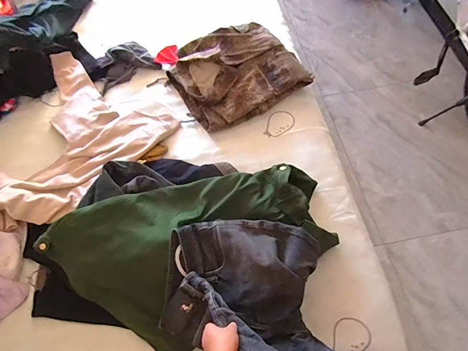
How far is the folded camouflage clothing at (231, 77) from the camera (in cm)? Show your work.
Opposite edges: (184, 103), (282, 43)
Real size ≈ 36.9 cm
Size in the image = √((282 − 184)² + (103 − 43)²) = 115 px
Focal length ≈ 320 px
Distance from the camera = focal length × real size / size in the image = 320 × 36.9 / 115 = 102.7 cm
